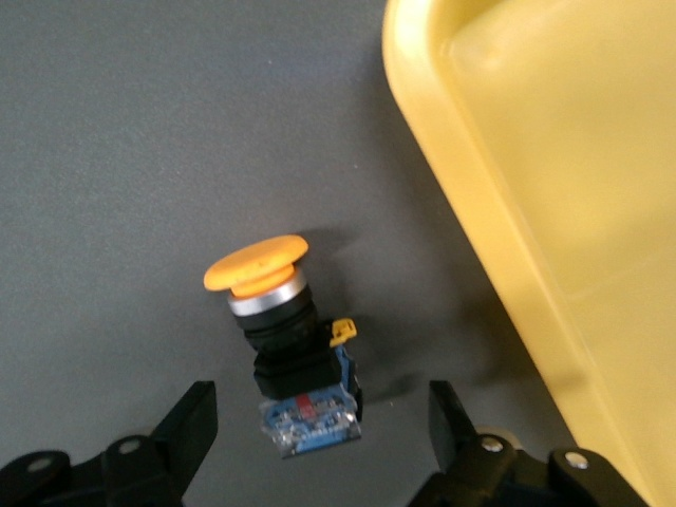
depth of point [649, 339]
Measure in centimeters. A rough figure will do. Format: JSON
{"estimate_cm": 16}
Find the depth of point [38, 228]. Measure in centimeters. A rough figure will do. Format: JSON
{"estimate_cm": 17}
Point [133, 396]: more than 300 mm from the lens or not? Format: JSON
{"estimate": false}
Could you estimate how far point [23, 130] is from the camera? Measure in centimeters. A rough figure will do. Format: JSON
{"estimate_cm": 16}
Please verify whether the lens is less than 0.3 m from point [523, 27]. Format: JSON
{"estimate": true}
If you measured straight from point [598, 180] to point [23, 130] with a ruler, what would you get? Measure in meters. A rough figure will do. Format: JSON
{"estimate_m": 0.22}
